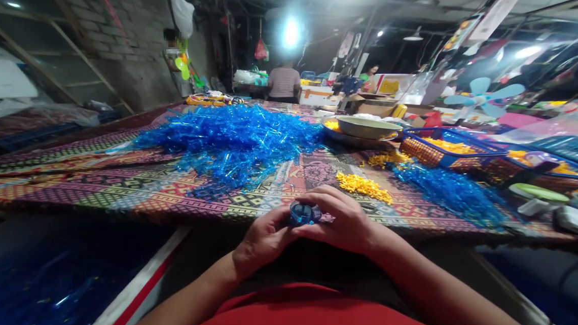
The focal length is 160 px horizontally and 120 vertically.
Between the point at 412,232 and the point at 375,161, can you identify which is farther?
the point at 375,161

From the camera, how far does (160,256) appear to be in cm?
36.3

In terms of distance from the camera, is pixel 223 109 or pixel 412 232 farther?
pixel 223 109

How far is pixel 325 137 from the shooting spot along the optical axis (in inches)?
30.42

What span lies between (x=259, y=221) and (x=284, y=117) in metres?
0.651

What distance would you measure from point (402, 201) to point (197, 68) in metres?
5.393

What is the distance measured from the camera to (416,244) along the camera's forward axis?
40.2cm

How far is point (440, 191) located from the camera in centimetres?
49.5

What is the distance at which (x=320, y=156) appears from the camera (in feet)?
2.106

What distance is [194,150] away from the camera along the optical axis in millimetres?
536

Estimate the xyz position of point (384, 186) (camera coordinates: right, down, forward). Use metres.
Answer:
(0.295, 0.099, 0.520)

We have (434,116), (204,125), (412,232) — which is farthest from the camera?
(434,116)

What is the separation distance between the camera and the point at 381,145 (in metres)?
0.820

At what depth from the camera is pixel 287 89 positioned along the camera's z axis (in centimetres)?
215.3

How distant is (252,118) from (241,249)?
1.859ft

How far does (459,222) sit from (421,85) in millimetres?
1433

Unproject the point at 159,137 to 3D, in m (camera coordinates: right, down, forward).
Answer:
(-0.448, -0.115, 0.528)

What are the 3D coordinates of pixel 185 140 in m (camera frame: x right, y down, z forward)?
(-0.365, -0.103, 0.544)

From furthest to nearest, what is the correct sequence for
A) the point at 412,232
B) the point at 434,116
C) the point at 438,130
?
the point at 434,116 > the point at 438,130 > the point at 412,232

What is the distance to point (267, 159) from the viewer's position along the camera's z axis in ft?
1.692

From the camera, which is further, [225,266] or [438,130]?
[438,130]

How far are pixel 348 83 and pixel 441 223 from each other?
1099mm

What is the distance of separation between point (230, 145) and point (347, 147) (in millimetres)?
512
